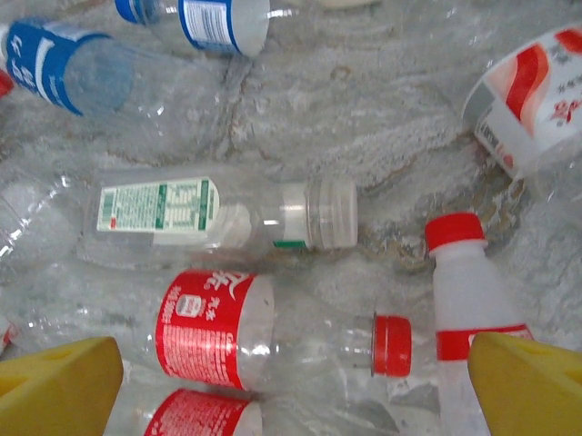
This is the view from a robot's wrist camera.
Can you tell how far the green-and-white-labelled bottle at column 173, row 213 is from the camera? Report lengths in mm. -> 198 mm
Kindly provide the distance between the point at column 145, row 267 and the red-capped bottle at column 473, row 300. Report lengths in mm. -> 214 mm
The red-capped bottle at column 473, row 300: less than 110 mm from camera? (Y/N) -> N
Give the 3D distance separating the green-and-white-labelled bottle at column 173, row 213 and the red-labelled bottle at column 209, row 327. Report lengths in mm. -> 66 mm
